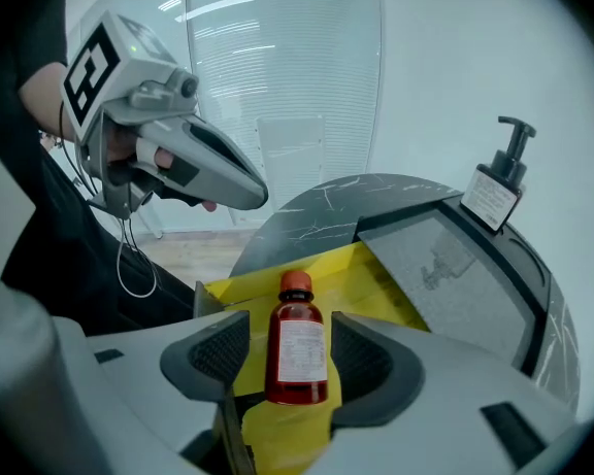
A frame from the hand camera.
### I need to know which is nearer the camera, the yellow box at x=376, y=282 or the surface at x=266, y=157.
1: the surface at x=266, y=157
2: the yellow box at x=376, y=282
2

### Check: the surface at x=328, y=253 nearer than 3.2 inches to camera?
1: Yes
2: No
2

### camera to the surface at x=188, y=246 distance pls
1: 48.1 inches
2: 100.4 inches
1

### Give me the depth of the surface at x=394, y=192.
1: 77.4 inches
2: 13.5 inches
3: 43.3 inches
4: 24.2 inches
2

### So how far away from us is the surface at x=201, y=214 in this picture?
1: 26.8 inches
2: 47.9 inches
2

